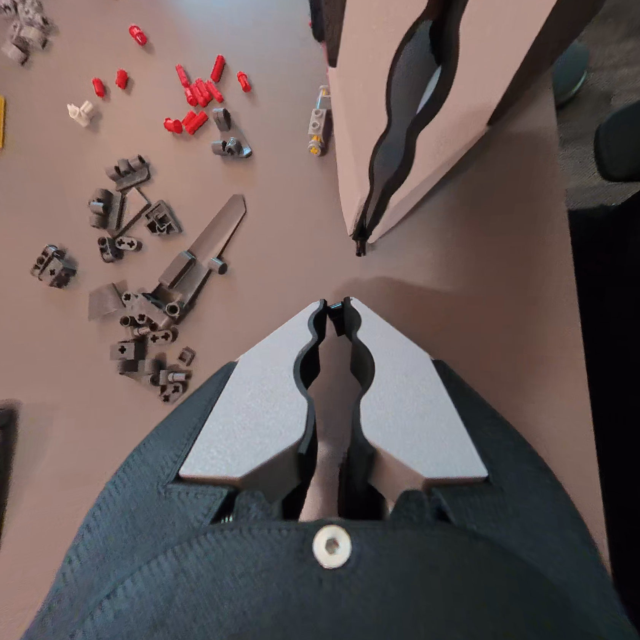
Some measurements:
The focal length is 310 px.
**which is nearer, the point at column 618, row 112 or the point at column 191, row 275**
The point at column 191, row 275

**which is nearer, the point at column 328, row 401 or the point at column 48, row 138**
The point at column 328, row 401

**distance from camera to the point at column 341, row 255 in mm?**
170mm

**Work out how far the point at column 418, row 34 is from the camera's viewpoint. Report lengths in mm.**
179mm

**How far do you reckon the point at column 418, row 34 is from the point at column 48, row 138 in mm?**
251mm

**Estimate, in the real 3D scene, the distance from the point at column 328, row 401 to the point at column 191, row 275. Report lengths in mm.**
109mm

